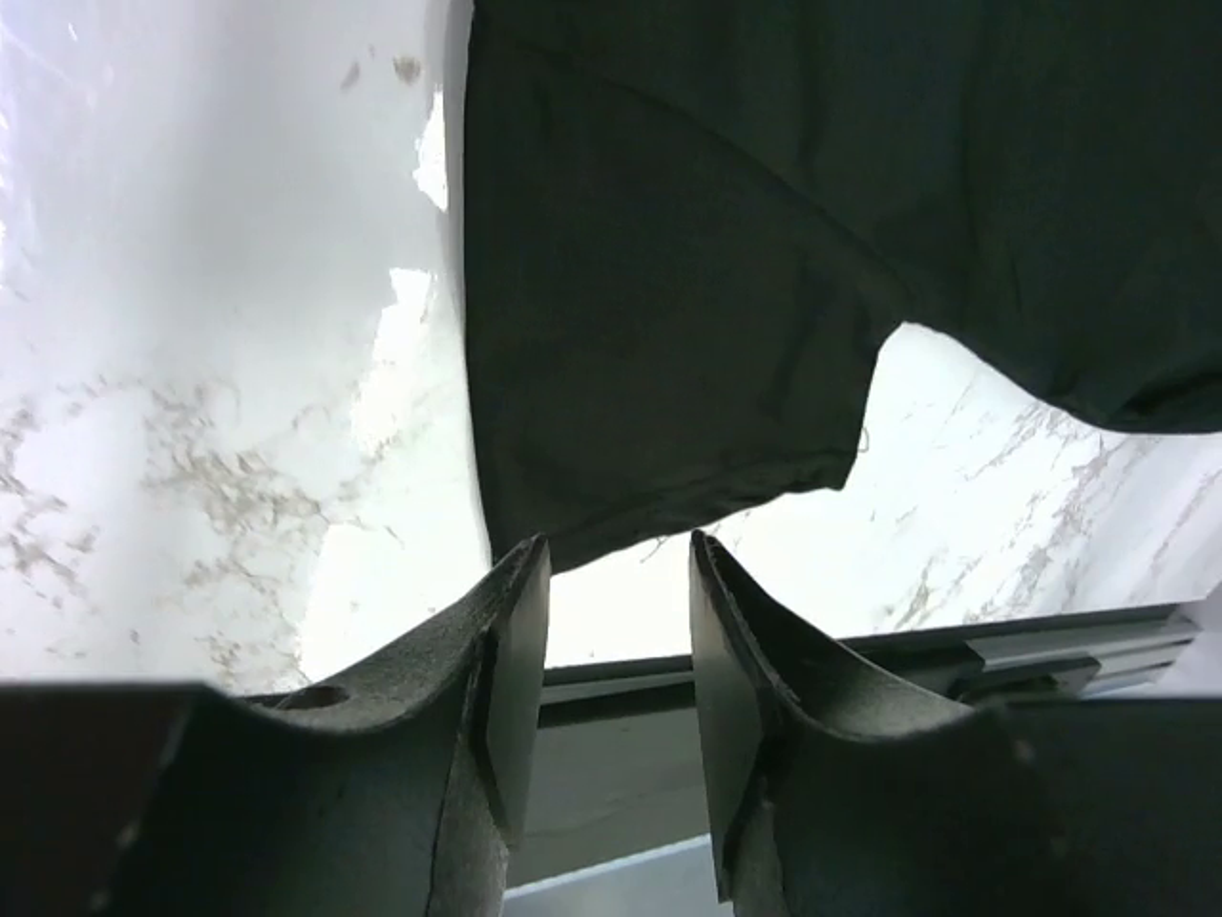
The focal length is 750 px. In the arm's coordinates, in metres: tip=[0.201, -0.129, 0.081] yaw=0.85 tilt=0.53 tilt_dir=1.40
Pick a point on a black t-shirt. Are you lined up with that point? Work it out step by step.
Black t-shirt: pixel (718, 191)
Spot straight below the gripper: (495, 392)
Gap right in the image ~ 0.065 m
Gap up in the image ~ 0.045 m
Image right, in the arm's axes = (cos(yaw), sin(yaw)) = (cos(0.85), sin(0.85)) = (0.660, 0.751)
Image up, in the arm's axes = (-sin(yaw), cos(yaw)) = (-0.751, 0.660)
Move = gap right * image right + gap up * image up = 0.065 * (0.660, 0.751) + 0.045 * (-0.751, 0.660) = (0.009, 0.079) m
Target = tip + move = (0.201, -0.129) + (0.009, 0.079) = (0.210, -0.050) m
Distance to move = sqrt(0.009**2 + 0.079**2) = 0.080 m
Lined up (within 0.02 m)? 0.080 >= 0.02, so no
